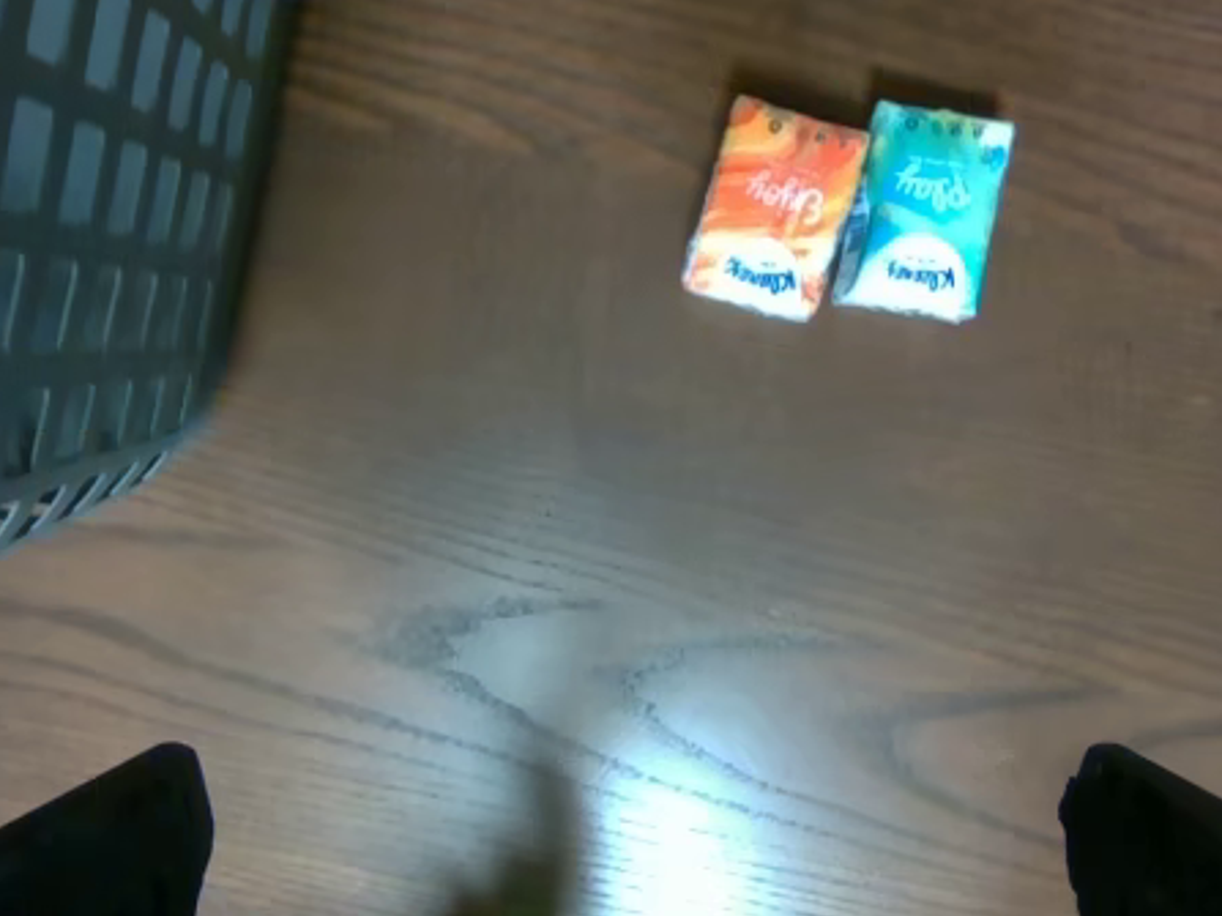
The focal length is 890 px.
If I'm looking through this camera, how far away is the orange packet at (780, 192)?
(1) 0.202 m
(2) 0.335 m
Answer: 2
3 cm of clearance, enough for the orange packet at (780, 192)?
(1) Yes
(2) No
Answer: 2
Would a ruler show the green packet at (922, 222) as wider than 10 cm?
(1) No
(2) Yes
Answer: 1
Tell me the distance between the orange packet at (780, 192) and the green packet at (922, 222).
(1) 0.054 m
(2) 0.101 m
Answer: 1
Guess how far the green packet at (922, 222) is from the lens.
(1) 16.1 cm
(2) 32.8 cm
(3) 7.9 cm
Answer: 2
